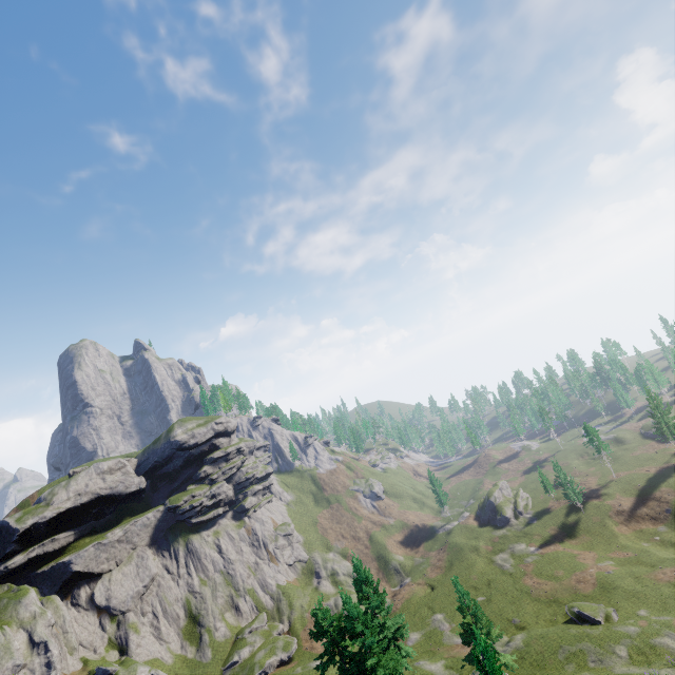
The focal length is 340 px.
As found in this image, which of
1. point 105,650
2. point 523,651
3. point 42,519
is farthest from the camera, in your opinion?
point 42,519

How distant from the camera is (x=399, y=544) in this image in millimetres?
78438

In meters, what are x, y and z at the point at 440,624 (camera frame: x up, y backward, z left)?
(-43.30, -50.84, -15.49)

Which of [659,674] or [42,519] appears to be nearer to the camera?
[659,674]

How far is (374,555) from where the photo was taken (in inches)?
2980

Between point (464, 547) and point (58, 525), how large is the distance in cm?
7643

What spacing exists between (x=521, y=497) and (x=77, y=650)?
279ft

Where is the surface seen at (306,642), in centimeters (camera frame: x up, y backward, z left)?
(-5145, -5688, 524)

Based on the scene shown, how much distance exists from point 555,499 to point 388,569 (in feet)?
128

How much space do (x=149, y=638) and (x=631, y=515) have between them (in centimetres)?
8523

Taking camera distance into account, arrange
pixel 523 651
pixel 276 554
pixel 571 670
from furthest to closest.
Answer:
pixel 276 554 > pixel 523 651 > pixel 571 670

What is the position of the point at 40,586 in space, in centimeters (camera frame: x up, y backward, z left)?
(-4206, -5691, 5006)

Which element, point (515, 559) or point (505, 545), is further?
point (505, 545)

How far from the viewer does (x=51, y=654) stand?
44906 millimetres

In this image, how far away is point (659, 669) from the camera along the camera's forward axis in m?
29.9

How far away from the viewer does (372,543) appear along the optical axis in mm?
78438

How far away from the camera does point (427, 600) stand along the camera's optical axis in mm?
57969

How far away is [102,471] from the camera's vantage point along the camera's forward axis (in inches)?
2650

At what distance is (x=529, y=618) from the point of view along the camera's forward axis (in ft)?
150

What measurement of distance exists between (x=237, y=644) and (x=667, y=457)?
299 ft

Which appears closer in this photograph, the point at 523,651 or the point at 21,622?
the point at 523,651

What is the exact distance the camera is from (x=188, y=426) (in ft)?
256

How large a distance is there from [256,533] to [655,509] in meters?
76.2
